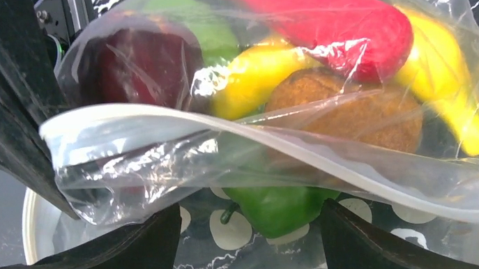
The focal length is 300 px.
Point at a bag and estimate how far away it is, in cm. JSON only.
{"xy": [289, 100], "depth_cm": 11.0}
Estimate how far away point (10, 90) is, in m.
0.08
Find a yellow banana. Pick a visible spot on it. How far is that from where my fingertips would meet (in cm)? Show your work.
Where the fingertips would meet: pixel (237, 201), depth ~ 14.9 cm
Yellow banana: pixel (268, 61), depth ~ 10.8 cm
Forward = object depth - fingertip depth = 10.8 - 14.9 = -4.1 cm
Right of the fingertips ~ 1.3 cm
Down from the fingertips ~ -5.5 cm
Distance = sqrt(forward**2 + right**2 + down**2) = sqrt((-4.1)**2 + 1.3**2 + (-5.5)**2) = 7.0 cm
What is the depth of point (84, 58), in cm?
11.5
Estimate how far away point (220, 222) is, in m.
0.24
